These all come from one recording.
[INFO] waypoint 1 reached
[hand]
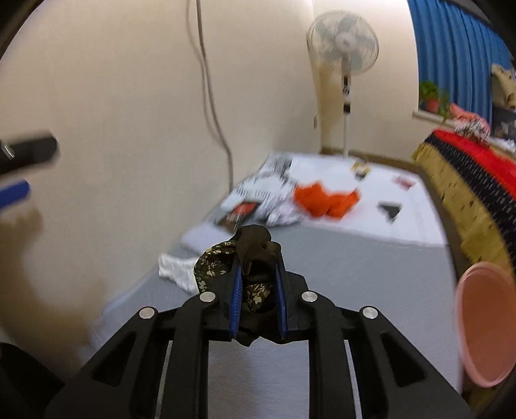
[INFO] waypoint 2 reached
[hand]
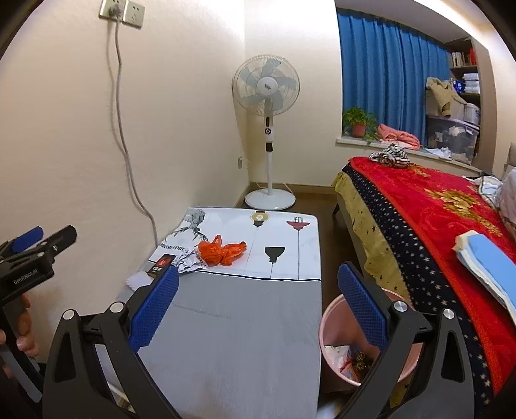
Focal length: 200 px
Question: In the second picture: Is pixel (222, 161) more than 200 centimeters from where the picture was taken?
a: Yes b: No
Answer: b

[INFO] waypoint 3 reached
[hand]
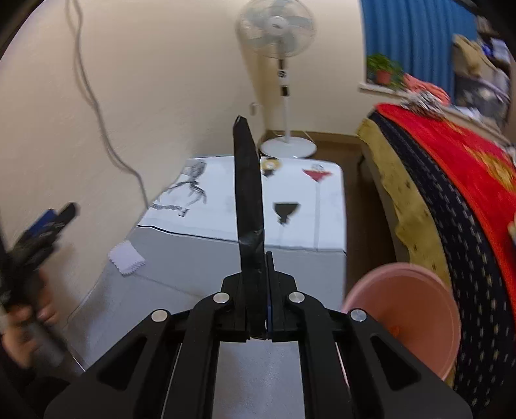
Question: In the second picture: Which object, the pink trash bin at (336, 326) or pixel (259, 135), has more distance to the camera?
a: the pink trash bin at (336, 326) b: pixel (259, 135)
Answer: b

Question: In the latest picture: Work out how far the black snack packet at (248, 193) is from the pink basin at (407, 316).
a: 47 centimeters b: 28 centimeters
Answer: a

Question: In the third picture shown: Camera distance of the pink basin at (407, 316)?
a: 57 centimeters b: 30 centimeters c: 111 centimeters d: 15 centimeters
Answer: b

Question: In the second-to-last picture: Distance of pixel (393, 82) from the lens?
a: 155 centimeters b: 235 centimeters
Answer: a

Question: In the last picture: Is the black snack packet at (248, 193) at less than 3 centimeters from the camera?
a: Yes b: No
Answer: b

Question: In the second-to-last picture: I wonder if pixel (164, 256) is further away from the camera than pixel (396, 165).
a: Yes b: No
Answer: b

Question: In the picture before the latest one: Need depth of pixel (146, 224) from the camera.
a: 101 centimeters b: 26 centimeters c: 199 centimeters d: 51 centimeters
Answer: d

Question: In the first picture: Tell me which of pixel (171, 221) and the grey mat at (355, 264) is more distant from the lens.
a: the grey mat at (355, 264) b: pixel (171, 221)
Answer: b

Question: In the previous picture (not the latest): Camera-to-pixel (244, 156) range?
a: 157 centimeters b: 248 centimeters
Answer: a

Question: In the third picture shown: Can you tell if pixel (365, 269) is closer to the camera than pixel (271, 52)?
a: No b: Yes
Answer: b

